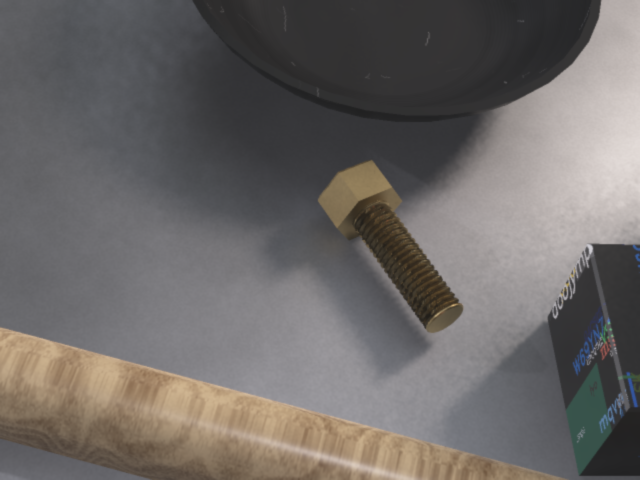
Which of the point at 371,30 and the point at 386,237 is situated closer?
the point at 386,237

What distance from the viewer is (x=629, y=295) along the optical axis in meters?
0.289

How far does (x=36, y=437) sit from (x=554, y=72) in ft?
0.576

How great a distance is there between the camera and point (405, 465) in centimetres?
26.9

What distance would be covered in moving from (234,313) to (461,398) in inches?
2.51

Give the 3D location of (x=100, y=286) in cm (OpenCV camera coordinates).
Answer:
(-5.8, 1.2, 31.6)

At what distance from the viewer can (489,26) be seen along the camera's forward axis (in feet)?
1.261

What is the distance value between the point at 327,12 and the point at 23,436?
17.4 centimetres

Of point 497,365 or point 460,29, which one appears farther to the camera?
point 460,29

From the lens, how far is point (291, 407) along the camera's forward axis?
279 mm

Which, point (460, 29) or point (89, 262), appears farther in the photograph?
point (460, 29)

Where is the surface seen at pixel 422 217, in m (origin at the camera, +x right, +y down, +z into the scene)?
(0.029, -0.006, 0.343)

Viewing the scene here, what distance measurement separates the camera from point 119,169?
0.339 meters

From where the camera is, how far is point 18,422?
270 millimetres

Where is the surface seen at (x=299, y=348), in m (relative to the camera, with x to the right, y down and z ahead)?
(-0.005, 0.028, 0.313)

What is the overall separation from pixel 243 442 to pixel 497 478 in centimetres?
5.8

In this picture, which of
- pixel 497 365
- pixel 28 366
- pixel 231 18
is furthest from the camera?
pixel 231 18

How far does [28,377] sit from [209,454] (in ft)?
0.147

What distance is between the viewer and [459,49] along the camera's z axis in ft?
1.239

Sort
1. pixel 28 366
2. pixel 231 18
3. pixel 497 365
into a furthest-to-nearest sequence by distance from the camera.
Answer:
1. pixel 231 18
2. pixel 497 365
3. pixel 28 366

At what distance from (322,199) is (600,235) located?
0.275 feet

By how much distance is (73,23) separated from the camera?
1.210ft

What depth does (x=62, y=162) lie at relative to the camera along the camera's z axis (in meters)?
0.338
